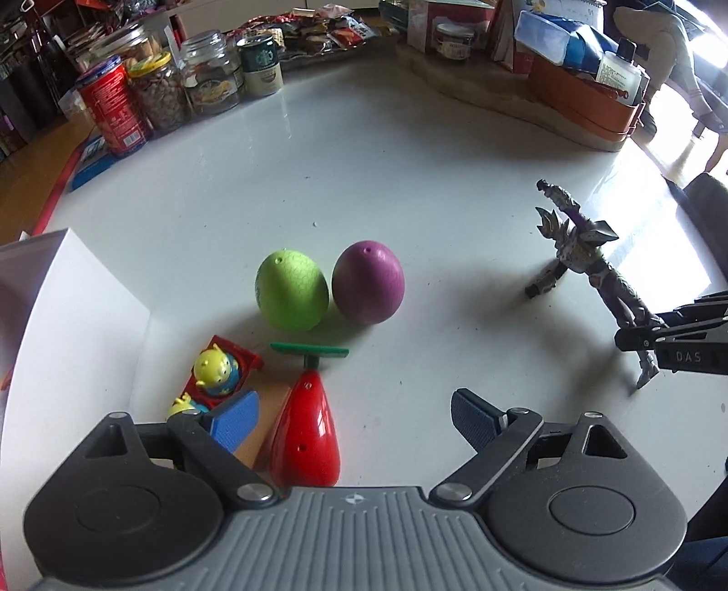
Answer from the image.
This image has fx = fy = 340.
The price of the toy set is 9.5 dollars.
Operator: How far off is the red can at (x=116, y=109) from whoever took this picture?
Robot: ~30.3 centimetres.
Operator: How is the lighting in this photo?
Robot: It is uneven, with bright glare on the right side of the table.
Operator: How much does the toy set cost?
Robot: 9.5 dollars
Operator: At what distance from the camera does the green egg at (x=292, y=291) appear?
Robot: ~19.1 centimetres.
Operator: Give the depth of the purple egg at (x=368, y=282) relative to the camera.
Robot: ~19.3 centimetres.
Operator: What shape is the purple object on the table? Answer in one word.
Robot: Egg
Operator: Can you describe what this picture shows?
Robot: A robot gripper is over a pale table with toys and two coloured eggs on it, while another gripper holds a grey figure at the right and jars and other clutter sit at the back.
